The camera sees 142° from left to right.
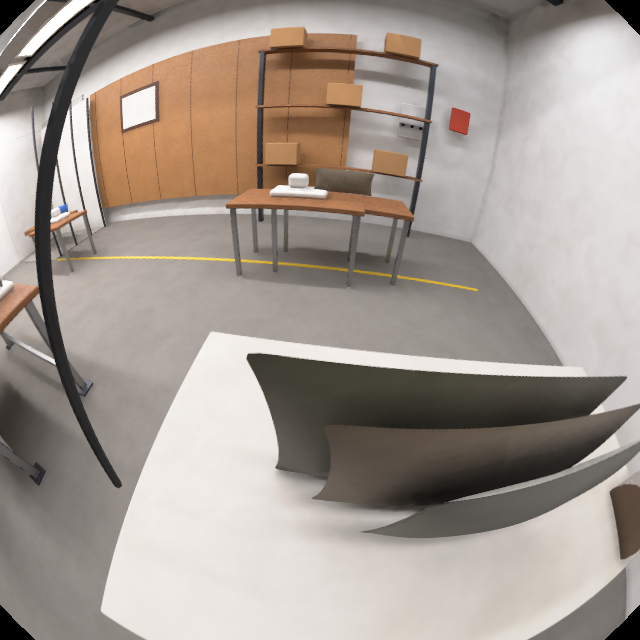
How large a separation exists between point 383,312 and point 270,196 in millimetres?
1477

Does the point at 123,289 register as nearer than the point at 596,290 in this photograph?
No

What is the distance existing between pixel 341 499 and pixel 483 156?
15.359 feet

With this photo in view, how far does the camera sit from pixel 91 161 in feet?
9.979

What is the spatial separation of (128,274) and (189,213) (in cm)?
223.4

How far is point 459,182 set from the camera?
3334 mm

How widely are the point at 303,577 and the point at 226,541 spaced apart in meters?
0.154

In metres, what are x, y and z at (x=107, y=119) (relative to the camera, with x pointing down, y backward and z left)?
(-3.881, -2.653, 4.113)

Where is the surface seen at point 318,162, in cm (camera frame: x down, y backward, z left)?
(-234.9, -335.8, 2.2)

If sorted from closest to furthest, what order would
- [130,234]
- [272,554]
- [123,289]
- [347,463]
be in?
1. [347,463]
2. [272,554]
3. [123,289]
4. [130,234]

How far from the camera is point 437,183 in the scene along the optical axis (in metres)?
3.423

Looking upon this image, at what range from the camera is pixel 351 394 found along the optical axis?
0.780 ft

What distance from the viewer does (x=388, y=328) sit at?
201.2cm

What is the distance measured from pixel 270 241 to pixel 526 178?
140.83 inches

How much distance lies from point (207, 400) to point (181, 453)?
0.151m

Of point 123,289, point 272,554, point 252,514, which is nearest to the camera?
point 272,554

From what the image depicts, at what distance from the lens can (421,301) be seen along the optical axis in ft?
7.692

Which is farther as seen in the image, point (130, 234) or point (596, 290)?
point (130, 234)

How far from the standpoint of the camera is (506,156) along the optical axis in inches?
102.03

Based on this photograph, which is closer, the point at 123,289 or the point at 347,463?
the point at 347,463

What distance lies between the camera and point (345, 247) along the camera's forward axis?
3.161m

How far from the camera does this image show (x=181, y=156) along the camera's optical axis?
130.92 inches

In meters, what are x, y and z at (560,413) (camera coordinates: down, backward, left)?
(0.133, -0.235, -0.341)
